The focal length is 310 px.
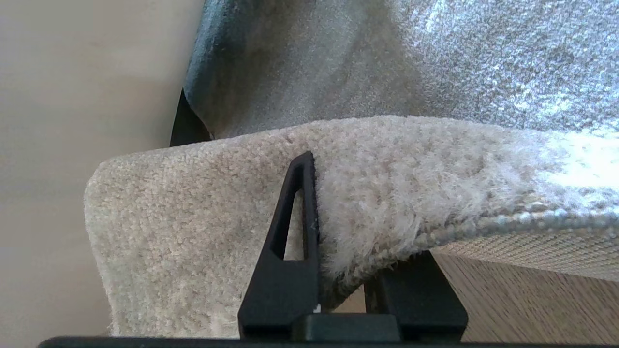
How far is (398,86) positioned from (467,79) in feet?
0.21

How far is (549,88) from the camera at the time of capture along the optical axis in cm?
25.0

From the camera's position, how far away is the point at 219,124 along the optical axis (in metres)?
0.55

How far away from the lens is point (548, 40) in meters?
0.24

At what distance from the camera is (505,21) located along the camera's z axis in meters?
0.25

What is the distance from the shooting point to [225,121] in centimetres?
53.3

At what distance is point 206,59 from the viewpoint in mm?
527

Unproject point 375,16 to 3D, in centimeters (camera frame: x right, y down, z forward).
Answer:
(6.2, -16.2, 31.5)

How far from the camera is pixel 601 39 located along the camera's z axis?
0.23 m

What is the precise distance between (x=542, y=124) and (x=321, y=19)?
0.25 meters

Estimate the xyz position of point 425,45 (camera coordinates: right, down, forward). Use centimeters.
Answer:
(10.5, -12.2, 29.3)

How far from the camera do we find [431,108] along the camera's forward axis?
301 mm

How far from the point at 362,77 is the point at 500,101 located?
0.452ft

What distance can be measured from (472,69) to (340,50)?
0.471 feet

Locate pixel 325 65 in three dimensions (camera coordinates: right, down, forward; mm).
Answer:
(12, -130, 369)

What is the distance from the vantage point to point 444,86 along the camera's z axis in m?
0.29

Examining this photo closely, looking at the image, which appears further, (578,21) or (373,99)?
(373,99)

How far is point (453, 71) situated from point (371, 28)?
0.10 metres

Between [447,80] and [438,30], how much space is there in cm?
4.6
